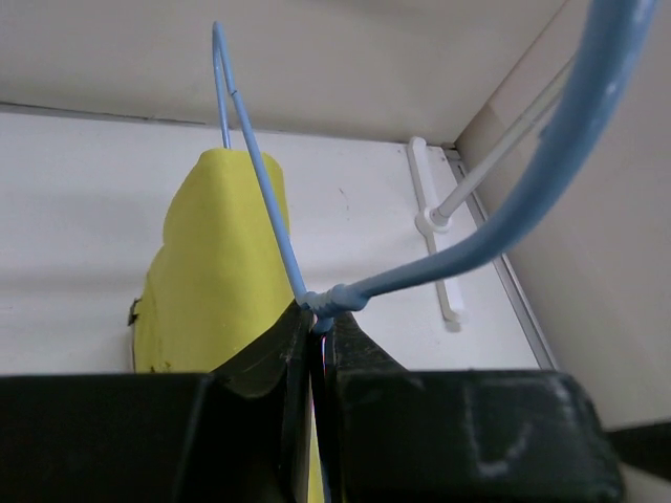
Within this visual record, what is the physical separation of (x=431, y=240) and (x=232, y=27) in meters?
0.429

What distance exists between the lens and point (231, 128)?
65.6 cm

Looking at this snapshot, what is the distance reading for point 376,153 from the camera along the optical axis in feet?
2.483

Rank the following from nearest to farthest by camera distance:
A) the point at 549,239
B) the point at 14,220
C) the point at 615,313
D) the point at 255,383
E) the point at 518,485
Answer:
the point at 518,485 → the point at 255,383 → the point at 14,220 → the point at 615,313 → the point at 549,239

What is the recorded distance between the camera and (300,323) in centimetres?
11.0

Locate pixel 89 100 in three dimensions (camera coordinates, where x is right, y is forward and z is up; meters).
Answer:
(-0.348, 0.567, 0.220)

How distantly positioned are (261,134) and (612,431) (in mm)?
610

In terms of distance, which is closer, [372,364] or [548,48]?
[372,364]

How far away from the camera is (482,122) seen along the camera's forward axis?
82.3 cm

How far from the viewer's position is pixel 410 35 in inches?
24.08

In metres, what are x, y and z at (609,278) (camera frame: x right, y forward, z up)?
(0.421, 0.631, -0.032)

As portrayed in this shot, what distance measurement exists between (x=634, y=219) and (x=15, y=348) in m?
0.792

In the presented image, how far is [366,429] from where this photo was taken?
0.031m

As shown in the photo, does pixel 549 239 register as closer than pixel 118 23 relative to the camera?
No

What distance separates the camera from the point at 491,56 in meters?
0.690

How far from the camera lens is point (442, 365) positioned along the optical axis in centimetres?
59.2

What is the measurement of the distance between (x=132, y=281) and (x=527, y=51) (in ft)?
2.385

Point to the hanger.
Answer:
(275,210)
